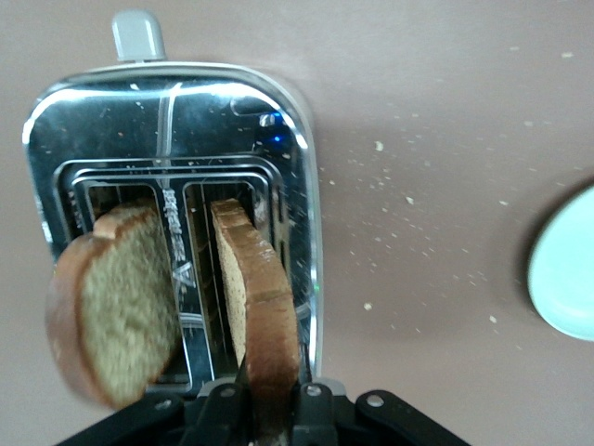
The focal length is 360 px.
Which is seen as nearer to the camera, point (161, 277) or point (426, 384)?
point (161, 277)

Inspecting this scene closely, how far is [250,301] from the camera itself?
4.94 inches

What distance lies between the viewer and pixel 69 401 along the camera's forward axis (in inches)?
19.32

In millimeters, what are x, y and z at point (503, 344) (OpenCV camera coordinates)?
(250, 144, 439)

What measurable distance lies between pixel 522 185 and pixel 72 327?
0.398 meters

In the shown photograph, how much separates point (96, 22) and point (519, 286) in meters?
0.507

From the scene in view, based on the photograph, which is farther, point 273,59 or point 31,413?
point 31,413

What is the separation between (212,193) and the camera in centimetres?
20.2

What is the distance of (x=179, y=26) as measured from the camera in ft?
1.042

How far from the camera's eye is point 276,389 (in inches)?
4.69

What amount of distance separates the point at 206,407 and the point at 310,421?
34mm

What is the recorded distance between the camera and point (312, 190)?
0.187 m

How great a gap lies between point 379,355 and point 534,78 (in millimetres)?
342

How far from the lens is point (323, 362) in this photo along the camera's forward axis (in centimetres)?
45.6

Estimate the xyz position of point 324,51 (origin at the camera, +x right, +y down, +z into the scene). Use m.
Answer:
(0.022, -0.158, 0.323)

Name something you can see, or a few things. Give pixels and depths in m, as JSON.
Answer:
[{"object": "slice", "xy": [264, 298], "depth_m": 0.125}]

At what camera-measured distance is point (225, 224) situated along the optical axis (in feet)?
0.607

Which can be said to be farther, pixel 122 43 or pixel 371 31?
pixel 371 31
